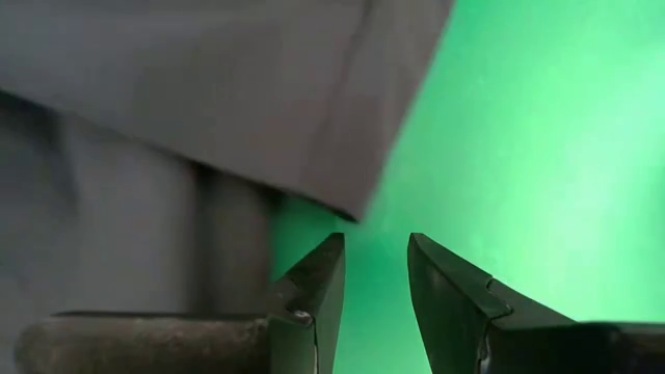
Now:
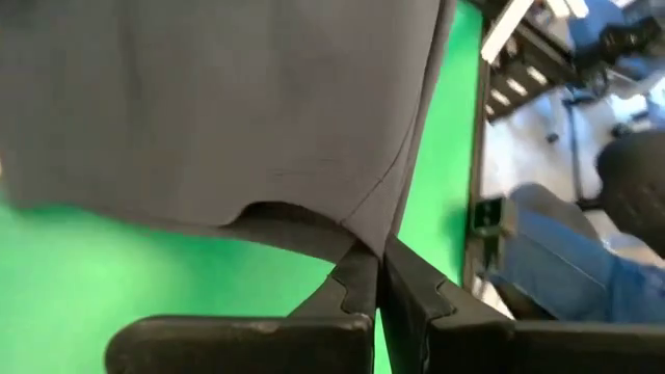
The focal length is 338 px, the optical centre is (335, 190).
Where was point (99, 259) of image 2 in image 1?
out of view
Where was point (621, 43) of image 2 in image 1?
out of view
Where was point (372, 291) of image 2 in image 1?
on the gripper
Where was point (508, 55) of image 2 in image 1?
out of view
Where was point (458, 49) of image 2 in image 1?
out of view
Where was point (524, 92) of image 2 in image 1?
out of view
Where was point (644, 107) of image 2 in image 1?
out of view
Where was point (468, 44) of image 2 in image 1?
out of view
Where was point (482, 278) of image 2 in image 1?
out of view
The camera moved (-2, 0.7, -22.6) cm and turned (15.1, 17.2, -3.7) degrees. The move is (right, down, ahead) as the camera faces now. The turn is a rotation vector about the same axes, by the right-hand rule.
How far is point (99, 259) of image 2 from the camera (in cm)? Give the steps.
Match in image 1: out of view, so can't triangulate
Estimated depth ≈ 25.1 cm
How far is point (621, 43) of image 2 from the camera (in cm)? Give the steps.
Match in image 1: out of view, so can't triangulate
Estimated depth ≈ 59.6 cm
